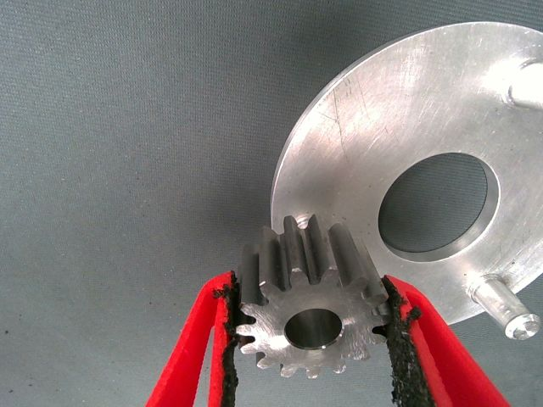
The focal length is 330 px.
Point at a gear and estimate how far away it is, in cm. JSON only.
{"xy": [314, 298], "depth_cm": 8.2}
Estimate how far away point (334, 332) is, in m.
0.089
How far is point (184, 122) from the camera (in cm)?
11.8
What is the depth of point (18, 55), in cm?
10.5
